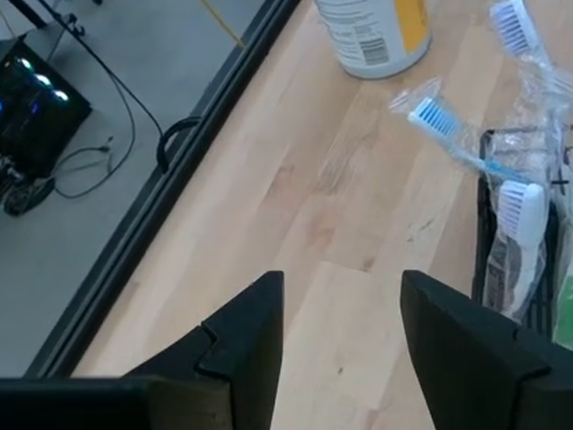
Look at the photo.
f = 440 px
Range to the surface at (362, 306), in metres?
0.356 m
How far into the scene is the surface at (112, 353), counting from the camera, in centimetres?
43.9 cm
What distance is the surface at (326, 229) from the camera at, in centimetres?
40.6 cm
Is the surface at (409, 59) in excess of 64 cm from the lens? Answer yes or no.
No
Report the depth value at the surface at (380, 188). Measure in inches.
16.0 in
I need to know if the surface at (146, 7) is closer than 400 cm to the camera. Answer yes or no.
Yes
